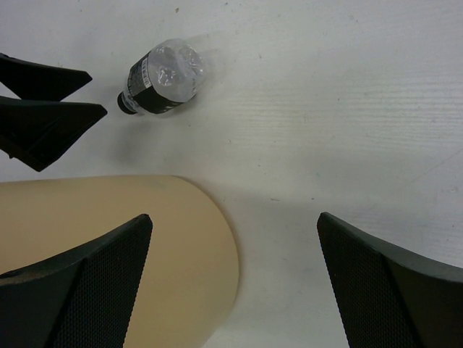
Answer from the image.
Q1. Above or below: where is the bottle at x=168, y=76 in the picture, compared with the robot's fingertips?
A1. above

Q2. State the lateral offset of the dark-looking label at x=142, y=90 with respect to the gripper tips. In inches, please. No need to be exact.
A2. left by 4 inches

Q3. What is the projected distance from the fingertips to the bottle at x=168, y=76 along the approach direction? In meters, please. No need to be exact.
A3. 0.17 meters

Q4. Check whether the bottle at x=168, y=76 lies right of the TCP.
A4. no

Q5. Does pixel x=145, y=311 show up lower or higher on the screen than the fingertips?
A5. lower

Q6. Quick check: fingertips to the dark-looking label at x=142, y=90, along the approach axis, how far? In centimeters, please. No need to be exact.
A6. 18 centimeters

